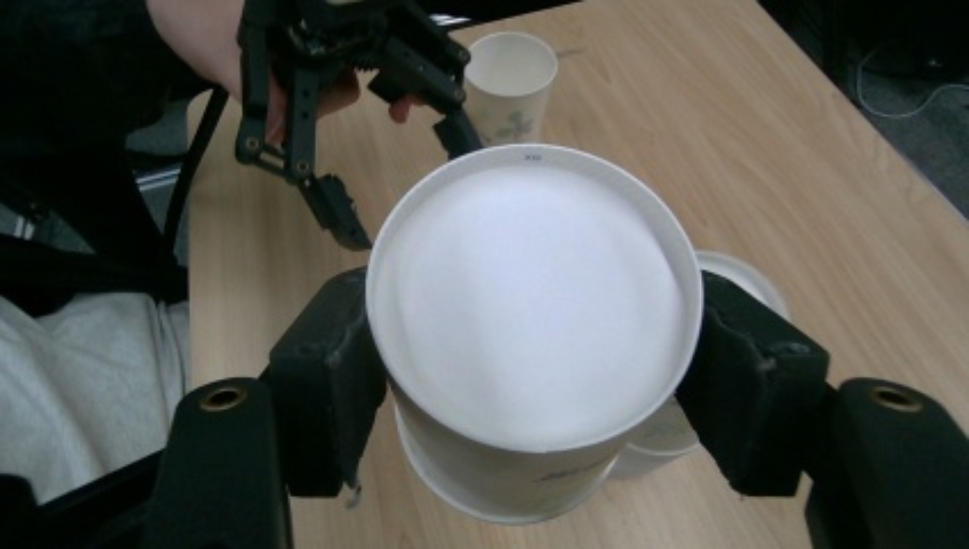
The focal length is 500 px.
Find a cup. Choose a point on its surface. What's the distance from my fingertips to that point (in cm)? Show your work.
Where the fingertips would meet: at (522, 303), depth: about 11.2 cm
Cup: at (531, 309), depth: about 8.3 cm
Forward = object depth - fingertip depth = 8.3 - 11.2 = -2.9 cm
Right of the fingertips: about -0.1 cm
Down from the fingertips: about -0.1 cm
Distance = sqrt(forward^2 + right^2 + down^2) = sqrt((-2.9)^2 + (-0.1)^2 + (-0.1)^2) = 2.9 cm
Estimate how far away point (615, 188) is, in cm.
9.5
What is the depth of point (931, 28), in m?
1.249
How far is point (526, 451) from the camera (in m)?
0.070
